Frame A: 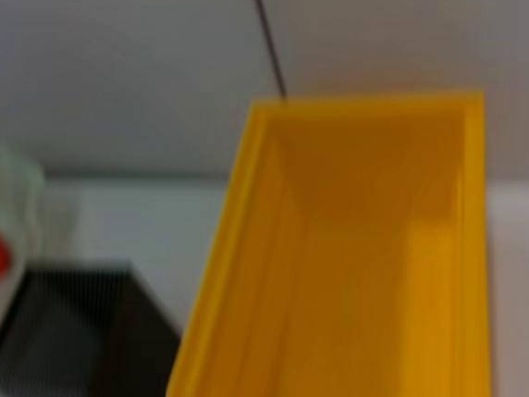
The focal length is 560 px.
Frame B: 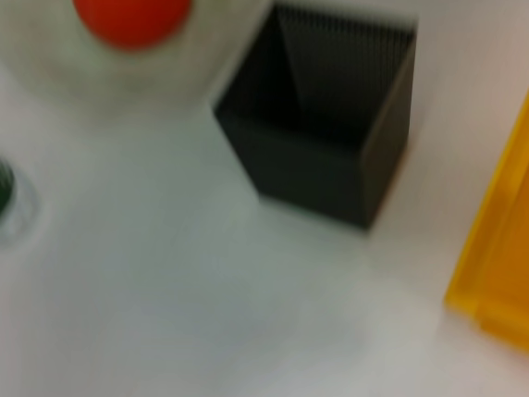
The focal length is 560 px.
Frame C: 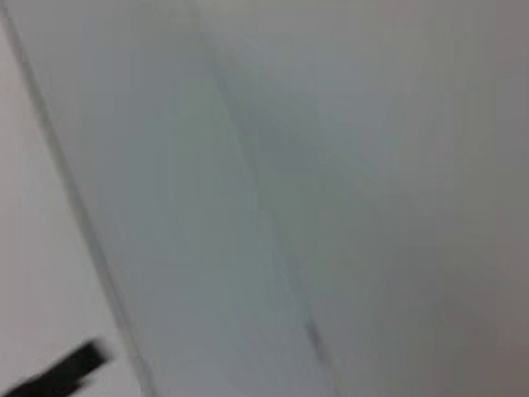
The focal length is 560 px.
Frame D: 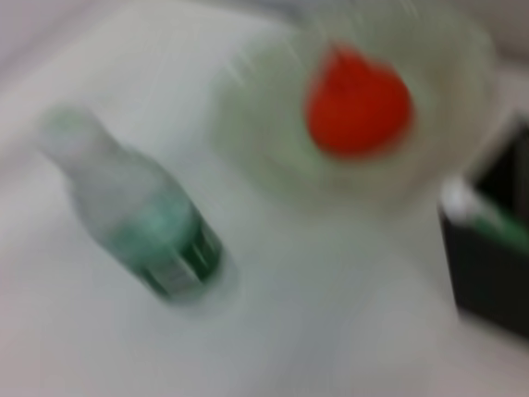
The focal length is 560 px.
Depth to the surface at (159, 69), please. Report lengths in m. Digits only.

0.709

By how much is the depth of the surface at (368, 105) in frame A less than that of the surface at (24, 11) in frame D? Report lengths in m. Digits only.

0.406

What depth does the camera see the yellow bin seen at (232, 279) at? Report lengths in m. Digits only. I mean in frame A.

0.316

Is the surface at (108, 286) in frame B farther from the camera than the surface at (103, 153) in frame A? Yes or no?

No.

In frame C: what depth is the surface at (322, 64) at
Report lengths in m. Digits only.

0.476

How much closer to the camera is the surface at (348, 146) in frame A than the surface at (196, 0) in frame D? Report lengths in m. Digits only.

0.404

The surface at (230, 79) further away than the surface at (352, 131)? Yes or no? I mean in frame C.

Yes.

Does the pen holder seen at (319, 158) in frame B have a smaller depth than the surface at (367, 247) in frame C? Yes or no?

Yes.

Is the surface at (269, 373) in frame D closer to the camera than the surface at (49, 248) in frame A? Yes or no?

Yes.

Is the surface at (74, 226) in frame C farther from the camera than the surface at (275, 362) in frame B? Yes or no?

Yes.

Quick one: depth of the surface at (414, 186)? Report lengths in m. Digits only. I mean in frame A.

0.388

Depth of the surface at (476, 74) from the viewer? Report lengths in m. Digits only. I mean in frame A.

0.362

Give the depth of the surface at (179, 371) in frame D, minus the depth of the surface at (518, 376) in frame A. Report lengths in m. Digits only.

0.052

